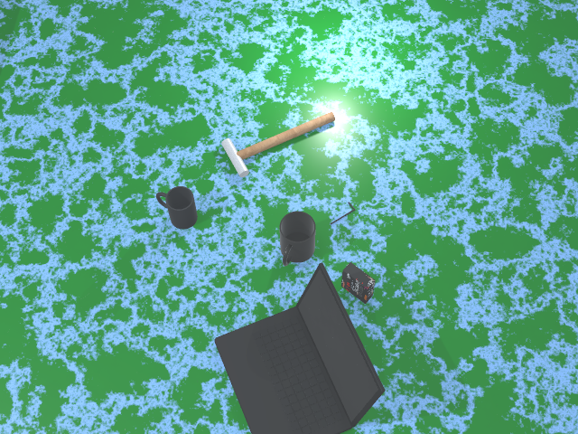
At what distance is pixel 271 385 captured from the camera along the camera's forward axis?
198.2 centimetres

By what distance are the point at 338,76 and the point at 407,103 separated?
0.20 m

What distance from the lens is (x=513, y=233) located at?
217.6cm

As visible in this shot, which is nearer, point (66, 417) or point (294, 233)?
point (66, 417)

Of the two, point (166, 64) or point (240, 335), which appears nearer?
point (240, 335)

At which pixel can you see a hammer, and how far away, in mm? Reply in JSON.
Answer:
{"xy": [271, 142], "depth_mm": 2284}

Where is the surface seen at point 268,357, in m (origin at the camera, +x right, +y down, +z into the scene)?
(-0.046, 0.319, 2.013)

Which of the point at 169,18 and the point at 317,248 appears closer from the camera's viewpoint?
the point at 317,248

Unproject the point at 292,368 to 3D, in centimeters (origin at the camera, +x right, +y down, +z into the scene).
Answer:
(0.7, 34.1, 200.1)

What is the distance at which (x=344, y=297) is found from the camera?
2097 mm

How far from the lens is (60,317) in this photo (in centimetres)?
207.9

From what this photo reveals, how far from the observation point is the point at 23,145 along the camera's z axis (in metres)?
2.31

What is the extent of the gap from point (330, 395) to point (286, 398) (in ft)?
0.32

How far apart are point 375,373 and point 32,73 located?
129.0 cm

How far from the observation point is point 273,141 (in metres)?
2.29

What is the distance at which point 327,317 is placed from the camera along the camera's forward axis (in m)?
1.94

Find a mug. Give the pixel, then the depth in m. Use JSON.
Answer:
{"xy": [297, 231], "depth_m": 2.177}

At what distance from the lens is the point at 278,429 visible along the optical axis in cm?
193.4

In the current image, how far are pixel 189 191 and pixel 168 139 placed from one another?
0.790 ft
